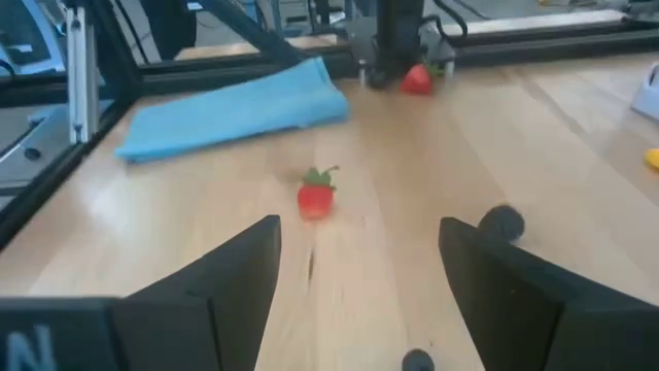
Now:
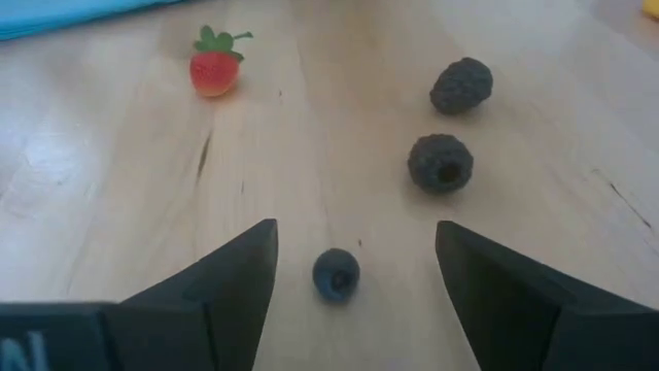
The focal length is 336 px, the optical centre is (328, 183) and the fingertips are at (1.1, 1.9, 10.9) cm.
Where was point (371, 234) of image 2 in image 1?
[439, 336]
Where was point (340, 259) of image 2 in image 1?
[421, 358]
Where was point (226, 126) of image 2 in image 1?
[325, 242]
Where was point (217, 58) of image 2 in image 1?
[319, 189]
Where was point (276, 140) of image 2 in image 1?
[364, 257]
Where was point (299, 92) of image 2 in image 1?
[378, 218]
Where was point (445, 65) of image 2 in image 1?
[487, 207]
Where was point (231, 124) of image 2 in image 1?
[329, 241]
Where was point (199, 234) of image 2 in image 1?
[314, 329]
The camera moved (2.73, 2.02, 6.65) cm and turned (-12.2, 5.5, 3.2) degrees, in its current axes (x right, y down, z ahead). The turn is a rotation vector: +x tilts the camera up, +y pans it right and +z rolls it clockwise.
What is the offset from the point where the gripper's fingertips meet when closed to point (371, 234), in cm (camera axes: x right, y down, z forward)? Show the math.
In image 1: (439, 336)
Lens distortion: small
Without the rotation = (439, 336) rotated by (12.2, -5.5, -3.2) degrees = (404, 249)
Parallax in x = 404 - 371 = 33 px
Pixels from centre = 404 - 328 = 76 px
Depth = (focal length * move right - pixels from centre * move ahead) / parallax = (336 * 2.73 - 76 * 6.65) / 33 = (917.28 - 505.4) / 33 = 411.88 / 33 = 12.5 cm
Right of the camera = (x - centre x) * depth / focal length = (371 - 328) * 12.5 / 336 = 1.6 cm
Down from the camera = (y - centre y) * depth / focal length = (234 - 183) * 12.5 / 336 = 1.9 cm
From the fingertips = (right, down, depth) - fingertips = (1.6, 1.9, 12.5) - (1.1, 1.9, 10.9) = (0.5, 0.0, 1.6) cm
Between the fingers? maybe
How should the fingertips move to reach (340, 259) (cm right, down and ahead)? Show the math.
In image 1: (421, 358)
Lens distortion: small
Without the rotation = (421, 358) rotated by (12.2, -5.5, -3.2) degrees = (388, 268)
Parallax in x = 388 - 340 = 48 px
Pixels from centre = 388 - 328 = 60 px
Depth = (focal length * move right - pixels from centre * move ahead) / parallax = (336 * 2.73 - 60 * 6.65) / 48 = (917.28 - 399) / 48 = 518.28 / 48 = 10.8 cm
Right of the camera = (x - centre x) * depth / focal length = (340 - 328) * 10.8 / 336 = 0.4 cm
Down from the camera = (y - centre y) * depth / focal length = (259 - 183) * 10.8 / 336 = 2.4 cm
From the fingertips = (right, down, depth) - fingertips = (0.4, 2.4, 10.8) - (1.1, 1.9, 10.9) = (-0.7, 0.5, -0.1) cm
Between the fingers? yes
